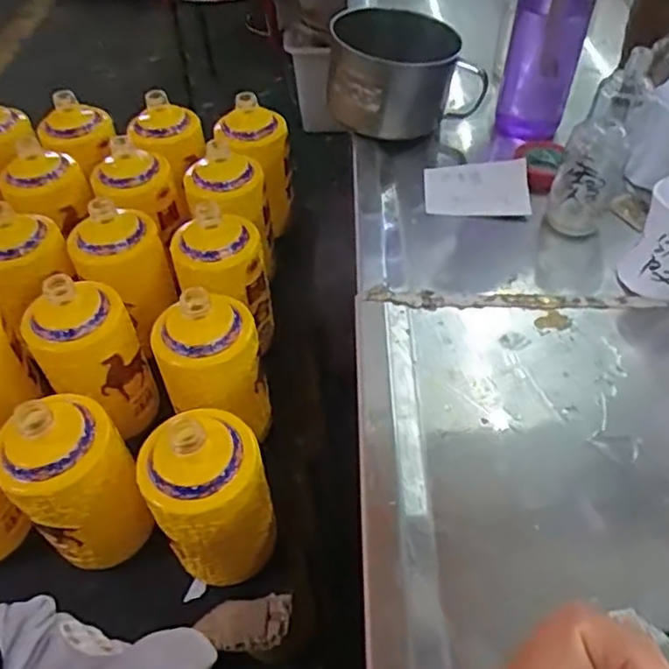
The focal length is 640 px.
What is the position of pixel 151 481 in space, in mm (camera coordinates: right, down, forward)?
(-130, 105, 454)

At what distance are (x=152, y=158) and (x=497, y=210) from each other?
386 millimetres

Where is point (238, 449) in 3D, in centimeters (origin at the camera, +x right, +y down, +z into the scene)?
(-6.9, 8.3, 45.9)

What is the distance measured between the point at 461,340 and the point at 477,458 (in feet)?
0.352

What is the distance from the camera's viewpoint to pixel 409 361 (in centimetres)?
48.8

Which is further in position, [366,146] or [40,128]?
[40,128]

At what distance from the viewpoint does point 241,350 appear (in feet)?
1.763

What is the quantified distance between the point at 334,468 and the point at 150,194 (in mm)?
533

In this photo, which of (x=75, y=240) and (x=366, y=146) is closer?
(x=75, y=240)

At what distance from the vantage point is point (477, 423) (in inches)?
18.03

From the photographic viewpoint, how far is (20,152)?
0.693 metres

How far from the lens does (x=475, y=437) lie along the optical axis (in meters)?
0.449

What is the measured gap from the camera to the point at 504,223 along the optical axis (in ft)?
2.064

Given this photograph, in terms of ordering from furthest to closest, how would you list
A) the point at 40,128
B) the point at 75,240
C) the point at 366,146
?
the point at 40,128
the point at 366,146
the point at 75,240

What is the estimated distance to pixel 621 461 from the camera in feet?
1.411

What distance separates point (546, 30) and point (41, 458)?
23.09 inches

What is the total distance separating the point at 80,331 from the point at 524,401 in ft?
1.205

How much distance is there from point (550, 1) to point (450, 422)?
41.6cm

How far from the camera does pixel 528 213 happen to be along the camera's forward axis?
0.612m

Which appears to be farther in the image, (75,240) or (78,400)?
(75,240)

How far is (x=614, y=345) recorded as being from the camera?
1.658ft

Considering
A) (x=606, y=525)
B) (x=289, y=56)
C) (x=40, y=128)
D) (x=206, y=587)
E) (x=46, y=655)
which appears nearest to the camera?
(x=46, y=655)

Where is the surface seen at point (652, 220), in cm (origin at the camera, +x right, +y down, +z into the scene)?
(25.7, -9.2, 51.4)
